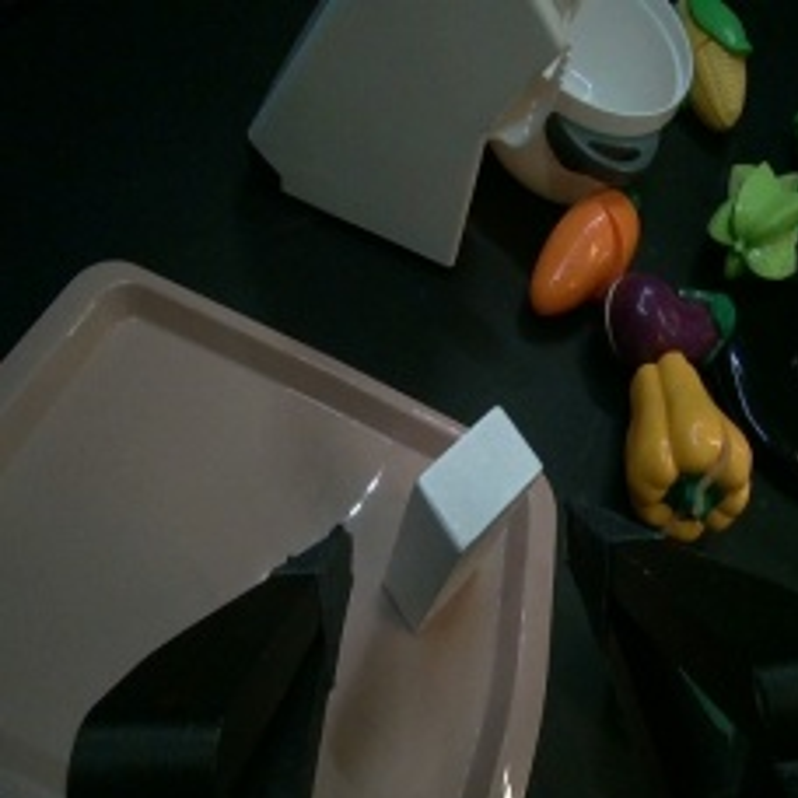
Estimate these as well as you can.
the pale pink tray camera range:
0.22 m
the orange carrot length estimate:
0.07 m
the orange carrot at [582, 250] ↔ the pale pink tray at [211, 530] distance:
0.20 m
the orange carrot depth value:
0.28 m
